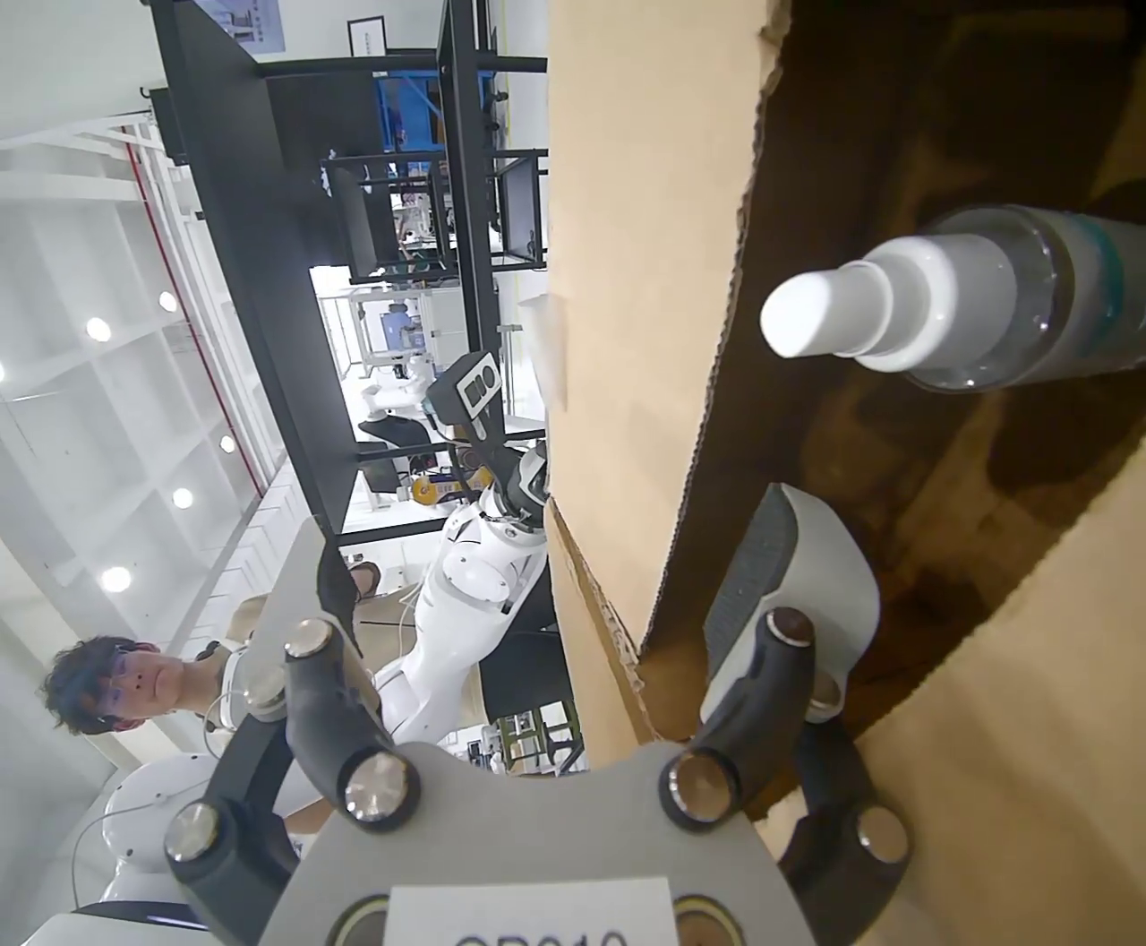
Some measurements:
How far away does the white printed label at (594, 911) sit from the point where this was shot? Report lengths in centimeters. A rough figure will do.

About 5 cm.

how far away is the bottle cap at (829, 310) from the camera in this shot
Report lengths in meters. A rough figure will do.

About 0.07 m.

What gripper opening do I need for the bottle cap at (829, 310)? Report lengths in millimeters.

About 15 mm.

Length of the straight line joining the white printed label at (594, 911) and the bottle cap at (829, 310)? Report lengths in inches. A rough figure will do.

About 4 in.

